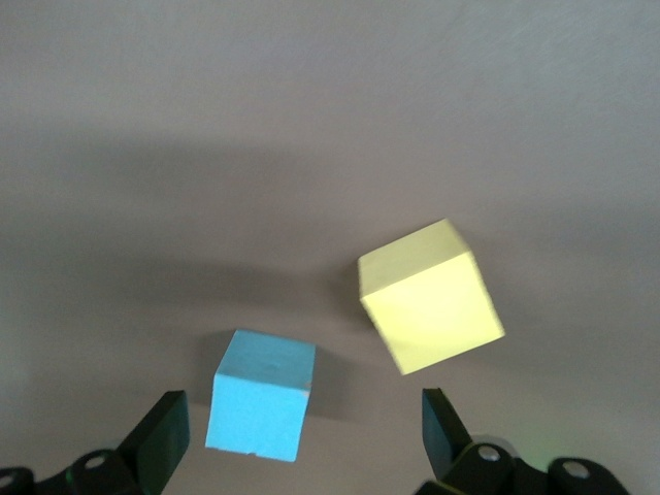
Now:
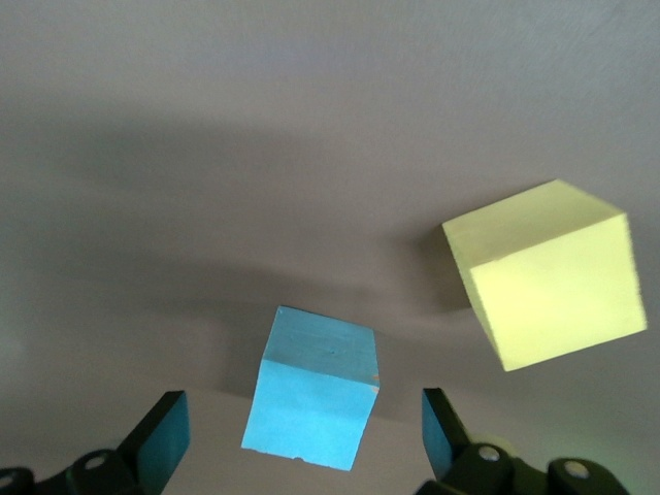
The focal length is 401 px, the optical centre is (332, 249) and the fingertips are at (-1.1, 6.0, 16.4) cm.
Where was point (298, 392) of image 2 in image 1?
[247, 399]
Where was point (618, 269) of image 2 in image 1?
[473, 292]
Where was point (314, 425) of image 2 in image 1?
[262, 425]
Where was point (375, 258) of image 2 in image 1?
[309, 286]
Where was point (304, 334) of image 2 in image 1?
[254, 352]
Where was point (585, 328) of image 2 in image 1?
[457, 338]
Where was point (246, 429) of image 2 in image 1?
[208, 431]
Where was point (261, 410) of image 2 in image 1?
[218, 416]
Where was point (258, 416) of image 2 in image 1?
[216, 420]
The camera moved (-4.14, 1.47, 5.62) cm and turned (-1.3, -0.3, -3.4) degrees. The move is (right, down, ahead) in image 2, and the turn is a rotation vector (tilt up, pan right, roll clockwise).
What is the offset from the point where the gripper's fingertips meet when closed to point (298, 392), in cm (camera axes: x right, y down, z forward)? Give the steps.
Match in image 1: (247, 399)
Lens distortion: small
Without the rotation = (247, 399) rotated by (1.3, 0.3, 3.4) degrees = (241, 383)
Disparity in x = 241 - 298 = -57 px
Pixels from centre = 241 - 332 = -91 px
Depth = (focal length * move right - pixels from centre * move ahead) / disparity = (401 * (-4.14) - (-91) * 5.62) / (-57) = (-1660.14 - (-511.42)) / (-57) = -1148.72 / (-57) = 20.2 cm
Right of the camera = (x - centre x) * depth / focal length = (298 - 332) * 20.2 / 401 = -1.7 cm
Down from the camera = (y - centre y) * depth / focal length = (392 - 249) * 20.2 / 401 = 7.2 cm
Offset = (right, down, depth) - fingertips = (-1.7, 7.2, 20.2) - (-1.1, 6.0, 16.4) = (-0.6, 1.2, 3.8) cm
Between the fingers? no
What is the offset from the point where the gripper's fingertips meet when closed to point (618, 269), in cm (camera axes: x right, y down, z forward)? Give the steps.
Match in image 1: (473, 292)
Lens distortion: small
Without the rotation = (473, 292) rotated by (1.3, 0.3, 3.4) degrees = (472, 291)
Disparity in x = 472 - 618 = -146 px
Pixels from centre = 472 - 332 = 140 px
Depth = (focal length * move right - pixels from centre * move ahead) / disparity = (401 * (-4.14) - 140 * 5.62) / (-146) = (-1660.14 - 786.8) / (-146) = -2446.94 / (-146) = 16.8 cm
Right of the camera = (x - centre x) * depth / focal length = (618 - 332) * 16.8 / 401 = 12.0 cm
Down from the camera = (y - centre y) * depth / focal length = (269 - 249) * 16.8 / 401 = 0.8 cm
Offset = (right, down, depth) - fingertips = (12.0, 0.8, 16.8) - (-1.1, 6.0, 16.4) = (13.1, -5.2, 0.4) cm
Between the fingers? no
